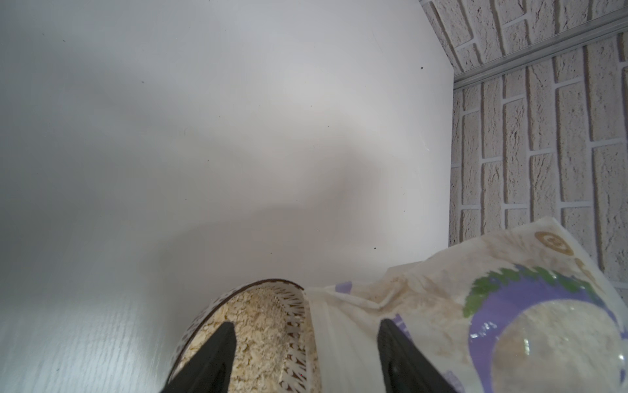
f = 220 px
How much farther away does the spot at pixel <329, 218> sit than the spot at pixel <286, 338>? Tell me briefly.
Estimated 3.2 inches.

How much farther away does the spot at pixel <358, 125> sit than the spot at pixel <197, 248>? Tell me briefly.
Estimated 5.7 inches.

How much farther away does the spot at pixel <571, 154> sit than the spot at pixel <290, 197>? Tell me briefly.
Estimated 9.9 inches.

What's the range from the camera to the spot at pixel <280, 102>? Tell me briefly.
That's 8.6 inches.

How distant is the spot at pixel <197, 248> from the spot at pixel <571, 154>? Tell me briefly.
approx 28.8 inches

